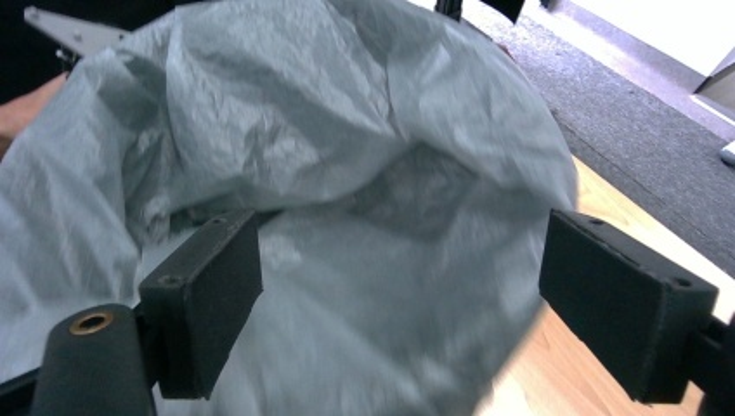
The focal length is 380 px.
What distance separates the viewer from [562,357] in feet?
1.211

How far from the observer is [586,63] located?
1.557m

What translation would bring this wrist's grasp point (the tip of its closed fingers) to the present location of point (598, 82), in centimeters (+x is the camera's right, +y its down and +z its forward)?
(92.4, -51.4, 138.3)

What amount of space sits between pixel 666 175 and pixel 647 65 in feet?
1.889

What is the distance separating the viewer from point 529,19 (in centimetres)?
173.4

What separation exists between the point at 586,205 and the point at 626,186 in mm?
960

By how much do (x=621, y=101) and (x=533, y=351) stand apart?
144.6 cm

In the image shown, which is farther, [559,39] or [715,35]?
[559,39]

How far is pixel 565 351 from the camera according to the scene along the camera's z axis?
14.66 inches

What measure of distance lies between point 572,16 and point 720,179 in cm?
93.1

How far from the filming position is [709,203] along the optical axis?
3.861 feet

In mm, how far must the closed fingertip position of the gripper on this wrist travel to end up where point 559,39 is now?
1914

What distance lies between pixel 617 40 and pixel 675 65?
0.239 meters

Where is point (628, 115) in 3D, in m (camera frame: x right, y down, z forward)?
(0.980, -0.349, 1.394)

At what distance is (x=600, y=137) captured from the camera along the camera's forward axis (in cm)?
133.6

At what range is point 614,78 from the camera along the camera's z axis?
1504 mm

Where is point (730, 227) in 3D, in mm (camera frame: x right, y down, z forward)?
(1102, 58, 1131)

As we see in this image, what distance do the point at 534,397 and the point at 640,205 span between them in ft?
3.641

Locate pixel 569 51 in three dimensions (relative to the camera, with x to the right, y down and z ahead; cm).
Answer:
(87.6, -67.8, 160.7)

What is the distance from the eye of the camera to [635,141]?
132.5cm

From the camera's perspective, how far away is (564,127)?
136.8cm
